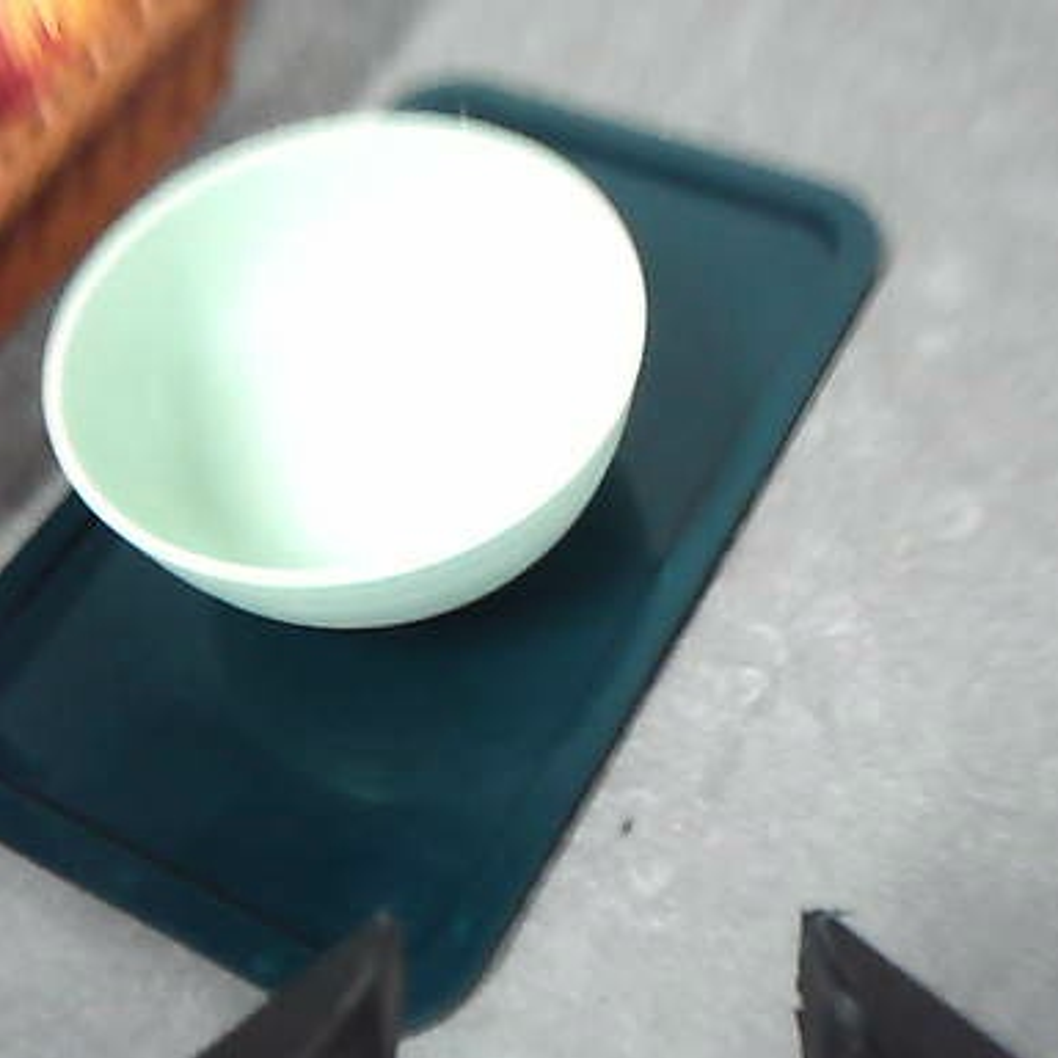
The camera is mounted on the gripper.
| the bowl width across | 13.4 cm. |
| distance camera to the basket | 32.0 cm. |
